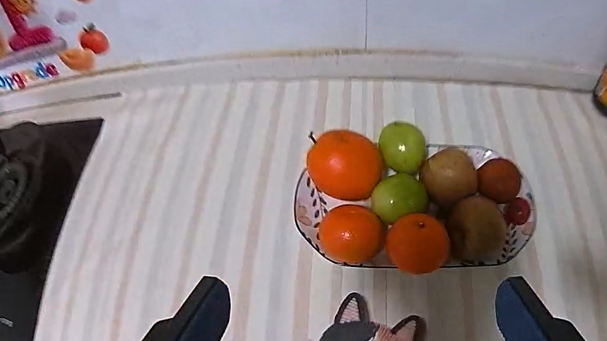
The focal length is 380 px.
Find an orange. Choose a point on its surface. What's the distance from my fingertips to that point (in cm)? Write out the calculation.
Where the fingertips would meet: at (359, 274), depth ≈ 13.1 cm
Orange: at (418, 245), depth ≈ 34.9 cm
Forward = object depth - fingertip depth = 34.9 - 13.1 = 21.8 cm
Right of the fingertips ≈ 5.4 cm
Down from the fingertips ≈ 3.1 cm
Total distance = √(forward² + right² + down²) = √(21.8² + 5.4² + 3.1²) = 22.7 cm
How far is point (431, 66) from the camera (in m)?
0.550
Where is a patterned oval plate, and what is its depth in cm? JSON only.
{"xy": [312, 205], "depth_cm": 43.2}
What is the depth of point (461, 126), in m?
0.520
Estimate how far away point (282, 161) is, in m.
0.487
